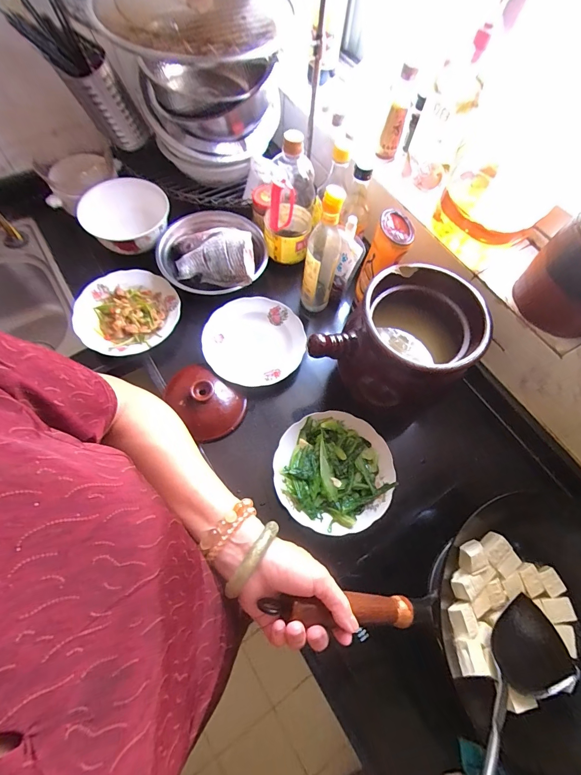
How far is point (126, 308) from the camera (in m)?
0.67
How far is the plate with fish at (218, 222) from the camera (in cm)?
70.9
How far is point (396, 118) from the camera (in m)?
0.61
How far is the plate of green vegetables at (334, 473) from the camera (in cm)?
58.8
